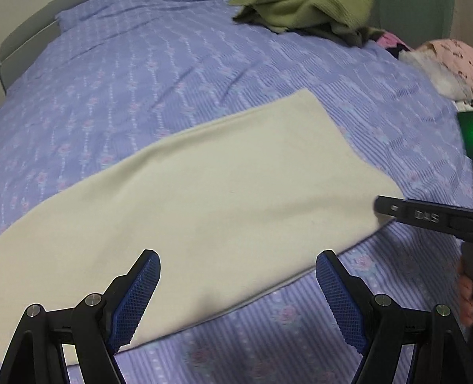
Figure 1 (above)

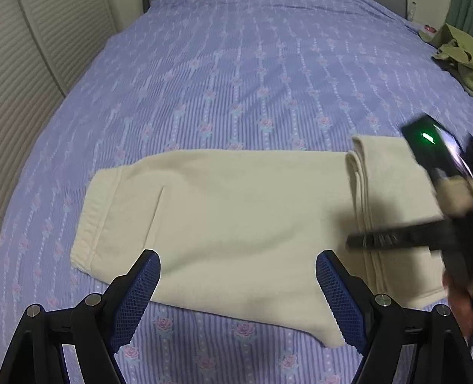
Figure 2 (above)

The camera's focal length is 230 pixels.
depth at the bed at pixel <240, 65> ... 474 millimetres
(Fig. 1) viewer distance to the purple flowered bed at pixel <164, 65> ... 475 millimetres
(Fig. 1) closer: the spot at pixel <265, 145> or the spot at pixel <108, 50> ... the spot at pixel <265, 145>
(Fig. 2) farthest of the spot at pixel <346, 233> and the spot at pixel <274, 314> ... the spot at pixel <346, 233>
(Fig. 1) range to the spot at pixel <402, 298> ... 191 millimetres
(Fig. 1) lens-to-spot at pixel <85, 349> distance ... 47 millimetres
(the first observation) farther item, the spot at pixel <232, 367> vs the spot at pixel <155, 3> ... the spot at pixel <155, 3>
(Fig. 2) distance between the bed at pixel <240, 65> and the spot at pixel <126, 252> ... 445 millimetres
